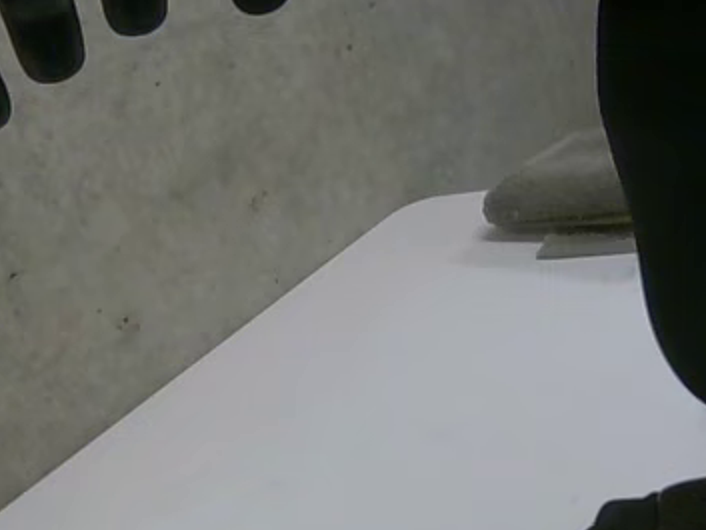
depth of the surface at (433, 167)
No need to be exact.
Estimated at 1091mm.

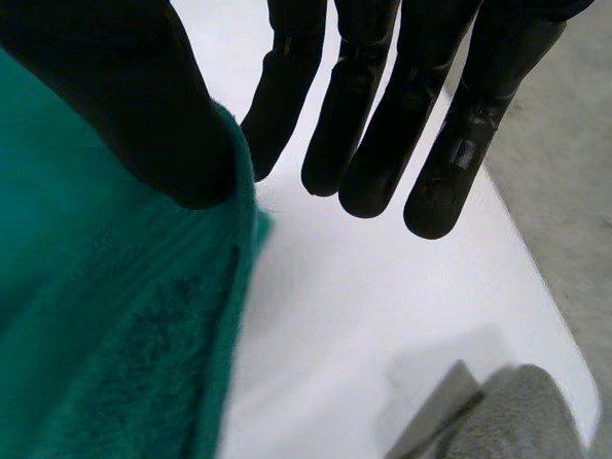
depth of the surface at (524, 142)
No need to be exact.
Estimated at 579mm.

